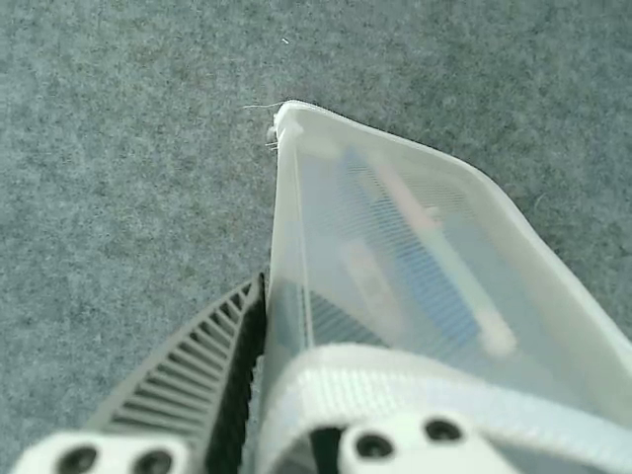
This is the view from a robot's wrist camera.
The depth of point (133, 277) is 24.7 centimeters.
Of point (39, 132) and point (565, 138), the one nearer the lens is point (39, 132).
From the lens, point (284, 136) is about 26.0 centimeters away.
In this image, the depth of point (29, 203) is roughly 24.3 centimeters.
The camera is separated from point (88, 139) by 25.1 centimeters.
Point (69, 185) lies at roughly 24.7 centimeters from the camera.
